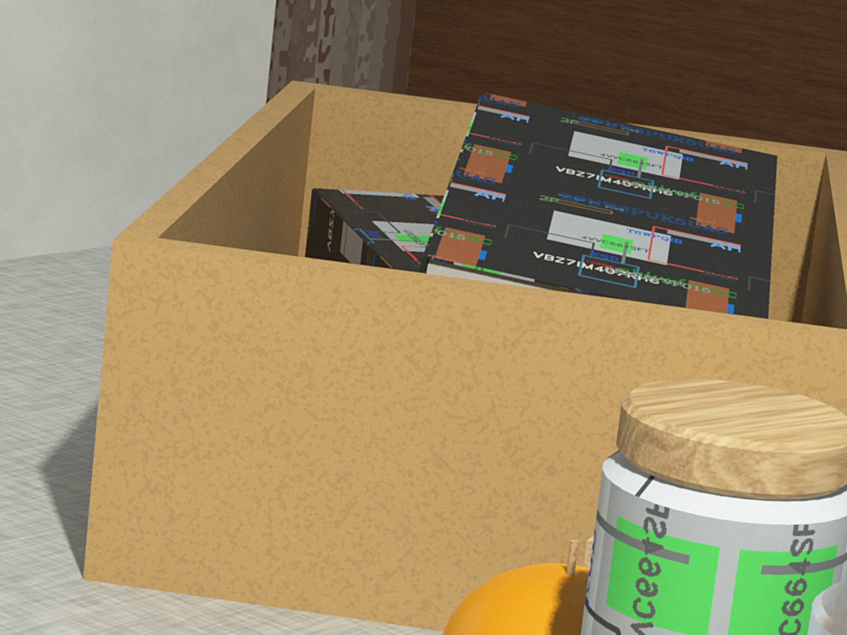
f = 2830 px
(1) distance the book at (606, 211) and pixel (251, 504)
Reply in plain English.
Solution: Looks like 0.215 meters.
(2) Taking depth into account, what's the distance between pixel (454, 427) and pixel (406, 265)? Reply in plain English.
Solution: Straight line: 0.161 meters.
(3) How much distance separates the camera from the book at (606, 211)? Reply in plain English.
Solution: It's about 1.097 meters away.
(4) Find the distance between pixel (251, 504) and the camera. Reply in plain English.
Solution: About 0.961 meters from the camera.
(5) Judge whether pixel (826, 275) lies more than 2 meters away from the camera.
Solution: no
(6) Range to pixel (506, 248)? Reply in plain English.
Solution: The camera is 1.046 meters from pixel (506, 248).
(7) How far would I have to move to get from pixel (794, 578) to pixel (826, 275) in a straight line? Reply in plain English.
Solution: I get 0.433 meters.
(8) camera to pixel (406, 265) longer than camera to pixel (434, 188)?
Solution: no
